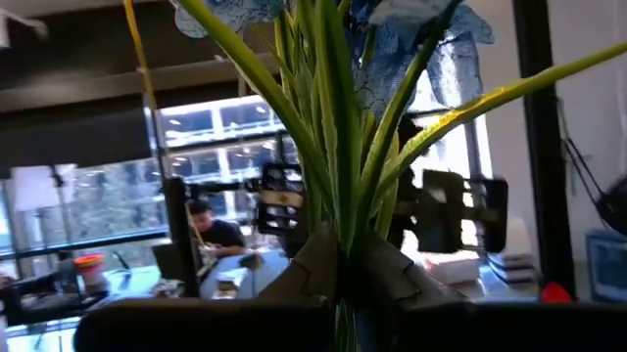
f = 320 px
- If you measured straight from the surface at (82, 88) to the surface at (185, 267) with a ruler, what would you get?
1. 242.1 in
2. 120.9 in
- 2
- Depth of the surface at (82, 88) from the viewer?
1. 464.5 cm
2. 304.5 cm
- 2
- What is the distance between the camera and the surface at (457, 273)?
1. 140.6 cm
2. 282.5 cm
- 2
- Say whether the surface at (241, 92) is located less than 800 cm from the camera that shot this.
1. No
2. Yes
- 2
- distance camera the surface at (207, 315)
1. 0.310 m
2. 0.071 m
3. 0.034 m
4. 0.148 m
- 3
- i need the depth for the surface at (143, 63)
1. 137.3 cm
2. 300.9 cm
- 2
